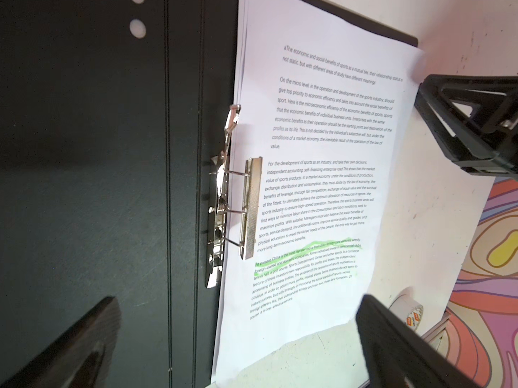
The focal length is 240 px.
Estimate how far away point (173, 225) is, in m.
0.165
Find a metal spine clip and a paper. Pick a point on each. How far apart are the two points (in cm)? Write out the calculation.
Metal spine clip: at (219, 210), depth ≈ 17.7 cm
Paper: at (326, 88), depth ≈ 19.9 cm
Difference across the image ≈ 12.7 cm
Depth difference = 19.9 − 17.7 = 2.2 cm
Straight-line distance = √(difference across the image² + depth difference²) = √(12.7² + 2.2²) = 12.9 cm
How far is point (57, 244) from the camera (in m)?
0.133
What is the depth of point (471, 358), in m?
0.597
